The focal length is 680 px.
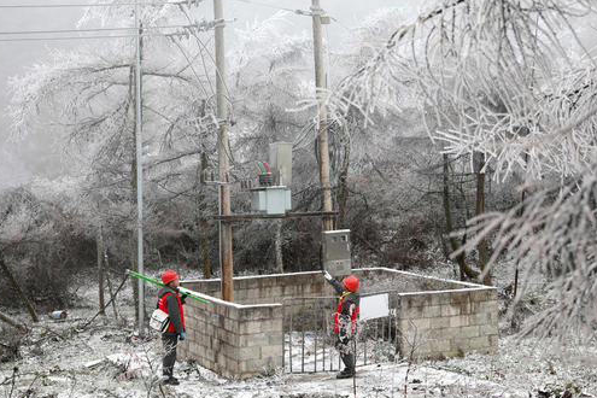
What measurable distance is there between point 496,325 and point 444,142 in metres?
8.68

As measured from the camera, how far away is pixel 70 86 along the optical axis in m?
19.6

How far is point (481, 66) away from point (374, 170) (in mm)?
19617

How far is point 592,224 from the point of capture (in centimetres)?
285

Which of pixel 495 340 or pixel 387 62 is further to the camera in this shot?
pixel 495 340

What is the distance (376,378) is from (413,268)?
14.3 m

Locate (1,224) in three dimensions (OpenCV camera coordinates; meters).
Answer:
(-8.63, 0.75, 20.01)

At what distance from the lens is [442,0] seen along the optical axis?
3.96 metres

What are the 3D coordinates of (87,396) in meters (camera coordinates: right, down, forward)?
(-2.67, 2.49, 8.71)

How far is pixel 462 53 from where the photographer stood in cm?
371

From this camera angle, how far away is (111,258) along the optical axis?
2514 centimetres

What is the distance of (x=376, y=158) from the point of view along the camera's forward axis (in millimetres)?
22282

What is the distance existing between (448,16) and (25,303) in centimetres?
1706

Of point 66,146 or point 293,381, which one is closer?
point 293,381

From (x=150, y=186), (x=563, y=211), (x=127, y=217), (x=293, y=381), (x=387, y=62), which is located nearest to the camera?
(x=563, y=211)

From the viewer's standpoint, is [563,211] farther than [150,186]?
No

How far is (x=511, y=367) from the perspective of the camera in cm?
1107

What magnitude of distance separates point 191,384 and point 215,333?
113 cm

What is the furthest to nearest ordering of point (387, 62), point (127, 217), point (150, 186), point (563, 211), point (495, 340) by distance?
point (150, 186) > point (127, 217) > point (495, 340) > point (387, 62) > point (563, 211)

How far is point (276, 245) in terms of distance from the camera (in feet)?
69.7

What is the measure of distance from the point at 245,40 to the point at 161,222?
23.7 feet

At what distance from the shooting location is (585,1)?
12.0 feet

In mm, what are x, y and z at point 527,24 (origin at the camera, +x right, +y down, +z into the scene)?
(1255, -954, 3696)
